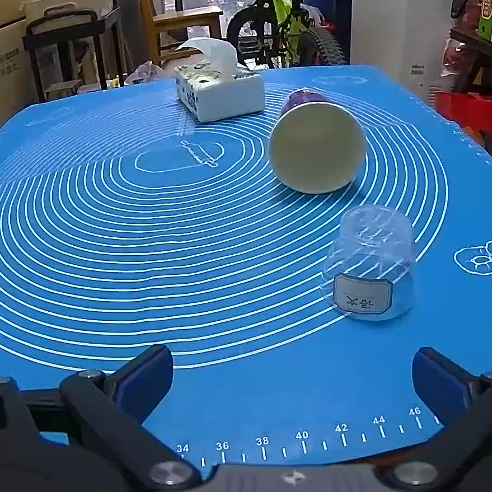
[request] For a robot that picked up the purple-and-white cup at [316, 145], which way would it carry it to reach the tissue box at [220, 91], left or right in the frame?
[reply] Left
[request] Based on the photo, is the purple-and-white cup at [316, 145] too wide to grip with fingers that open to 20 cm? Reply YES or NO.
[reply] NO
